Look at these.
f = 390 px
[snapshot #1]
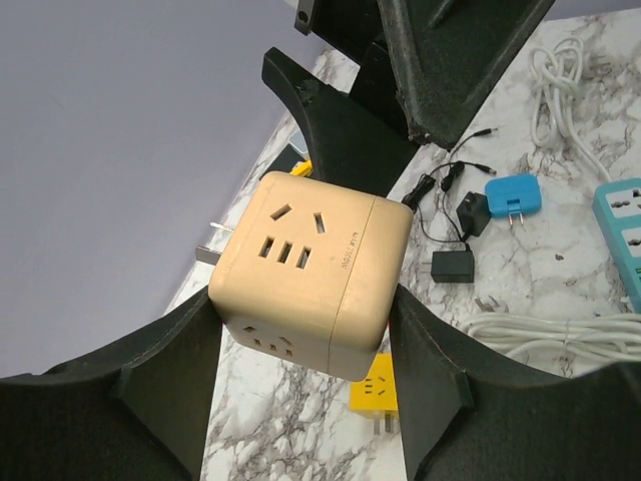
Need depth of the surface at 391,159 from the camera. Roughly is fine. From where the picture was taken, the surface at 391,159 is about 206 millimetres away.
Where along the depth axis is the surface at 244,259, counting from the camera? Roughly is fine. The distance between the camera and the surface at 244,259 comes out to 125 millimetres.
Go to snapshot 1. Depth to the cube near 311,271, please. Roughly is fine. The cube near 311,271 is at a depth of 123 millimetres.
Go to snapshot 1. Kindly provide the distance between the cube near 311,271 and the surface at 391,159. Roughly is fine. distance from the cube near 311,271 to the surface at 391,159 is roughly 107 millimetres
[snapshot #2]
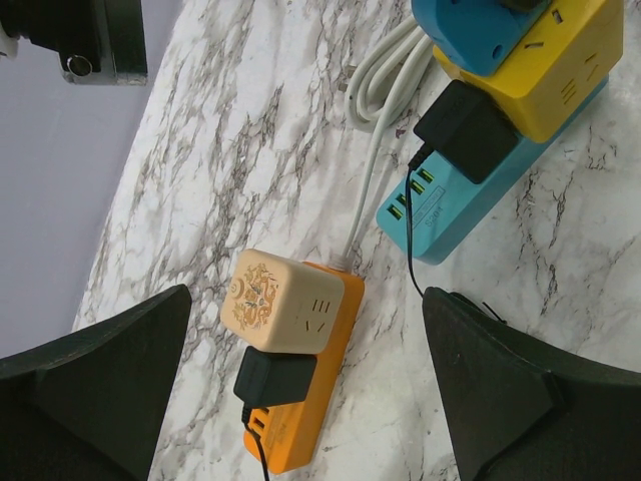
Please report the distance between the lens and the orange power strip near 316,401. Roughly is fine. In camera coordinates, the orange power strip near 316,401 has a depth of 298 millimetres.
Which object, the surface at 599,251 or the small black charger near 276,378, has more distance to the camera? Of the surface at 599,251 and the small black charger near 276,378, the one sitting further away is the small black charger near 276,378.
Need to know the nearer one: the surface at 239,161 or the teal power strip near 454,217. Of the two, the surface at 239,161 and the teal power strip near 454,217, the one nearest the camera is the teal power strip near 454,217.
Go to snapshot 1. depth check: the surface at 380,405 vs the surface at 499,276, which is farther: Out of the surface at 380,405 and the surface at 499,276, the one further from the camera is the surface at 499,276.
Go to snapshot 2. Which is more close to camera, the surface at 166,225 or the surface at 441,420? Checking the surface at 166,225 against the surface at 441,420, the one with less depth is the surface at 441,420.
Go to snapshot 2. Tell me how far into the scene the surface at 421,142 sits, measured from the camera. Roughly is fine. The surface at 421,142 lies at roughly 301 millimetres from the camera.
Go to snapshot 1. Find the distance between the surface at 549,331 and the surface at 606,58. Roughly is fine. A straight line from the surface at 549,331 to the surface at 606,58 would be 446 millimetres long.
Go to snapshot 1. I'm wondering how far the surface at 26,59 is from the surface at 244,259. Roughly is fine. The 3D distance between the surface at 244,259 and the surface at 26,59 comes to 539 millimetres.
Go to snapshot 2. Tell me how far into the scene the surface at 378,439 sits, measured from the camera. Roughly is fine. The camera depth at the surface at 378,439 is 278 millimetres.
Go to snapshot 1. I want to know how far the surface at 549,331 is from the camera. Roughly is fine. The surface at 549,331 is at a depth of 399 millimetres.
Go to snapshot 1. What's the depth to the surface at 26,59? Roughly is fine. By my estimate, the surface at 26,59 is 475 millimetres from the camera.
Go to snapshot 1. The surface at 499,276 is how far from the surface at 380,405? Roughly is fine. From the surface at 380,405 to the surface at 499,276 it is 216 millimetres.
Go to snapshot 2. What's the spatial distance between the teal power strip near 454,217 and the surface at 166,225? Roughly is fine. The Euclidean distance from the teal power strip near 454,217 to the surface at 166,225 measures 402 millimetres.
